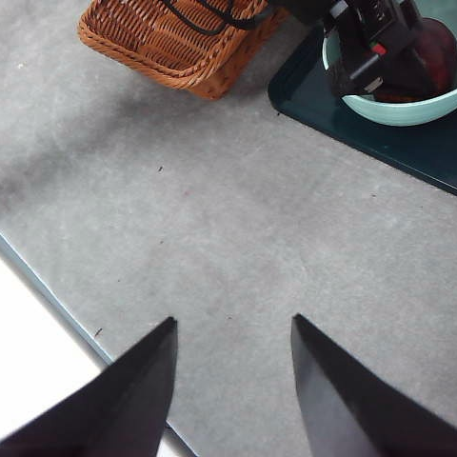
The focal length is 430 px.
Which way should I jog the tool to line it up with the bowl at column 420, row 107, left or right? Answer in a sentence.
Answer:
Compared with the jaws, the bowl at column 420, row 107 is off to the right.
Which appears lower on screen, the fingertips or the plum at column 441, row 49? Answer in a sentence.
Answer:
The fingertips are lower in the photo.
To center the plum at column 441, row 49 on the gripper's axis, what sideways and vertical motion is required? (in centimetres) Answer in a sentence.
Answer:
The in-plane displacement from the gripper axis to the plum at column 441, row 49 amounts to 14.0 centimetres to the right and 7.8 centimetres up.
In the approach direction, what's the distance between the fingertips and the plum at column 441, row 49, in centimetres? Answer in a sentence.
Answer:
The approach depth from the fingertips to the plum at column 441, row 49 is about 21.0 centimetres.
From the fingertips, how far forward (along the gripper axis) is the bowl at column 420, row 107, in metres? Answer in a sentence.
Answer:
In the pointing direction, the distance still to close between the jaws and the bowl at column 420, row 107 is 0.188 metres.
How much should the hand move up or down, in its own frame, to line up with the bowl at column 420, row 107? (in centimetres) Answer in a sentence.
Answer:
The TCP, moving up or down in the gripper's own frame to center on the bowl at column 420, row 107, needs to go 4.3 centimetres up.
